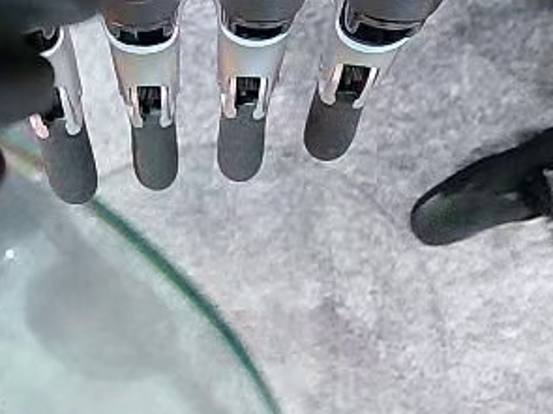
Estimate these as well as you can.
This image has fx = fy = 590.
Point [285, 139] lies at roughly 64.6 cm from the camera.
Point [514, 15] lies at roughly 58.8 cm from the camera.
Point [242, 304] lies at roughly 76.0 cm from the camera.
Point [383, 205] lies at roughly 67.7 cm from the camera.
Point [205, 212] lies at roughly 69.8 cm from the camera.
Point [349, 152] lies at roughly 65.1 cm from the camera.
